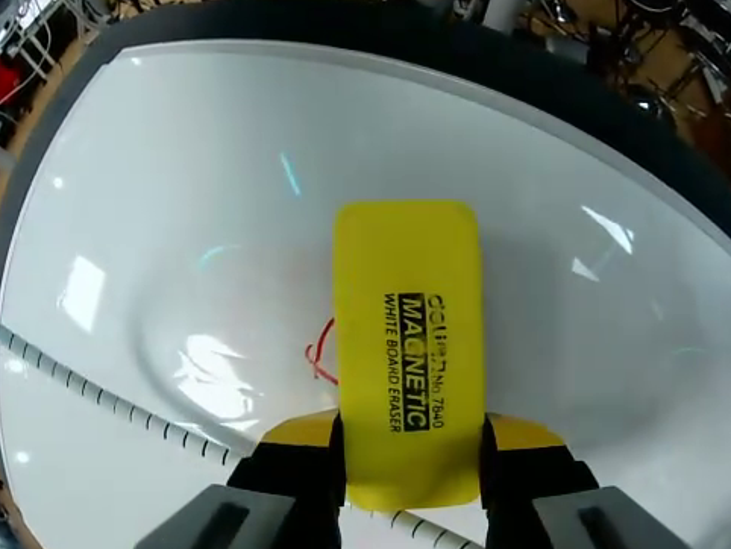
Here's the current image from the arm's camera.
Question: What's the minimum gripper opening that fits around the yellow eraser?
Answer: roughly 1.7 inches

